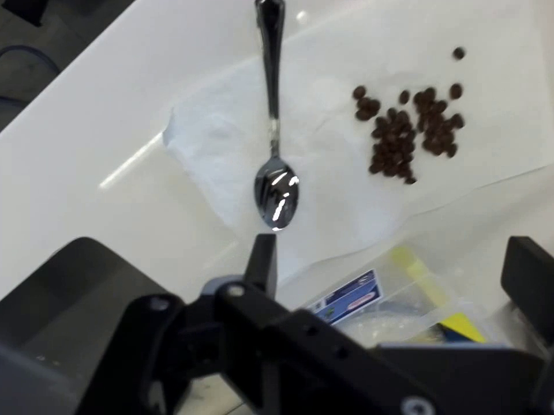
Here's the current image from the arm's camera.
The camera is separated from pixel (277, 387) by 10 centimeters.
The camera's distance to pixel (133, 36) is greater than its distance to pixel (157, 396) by 20 centimeters.
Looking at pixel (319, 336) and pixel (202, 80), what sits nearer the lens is pixel (319, 336).
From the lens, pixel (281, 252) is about 38 centimeters away.
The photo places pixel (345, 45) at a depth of 29 centimeters.
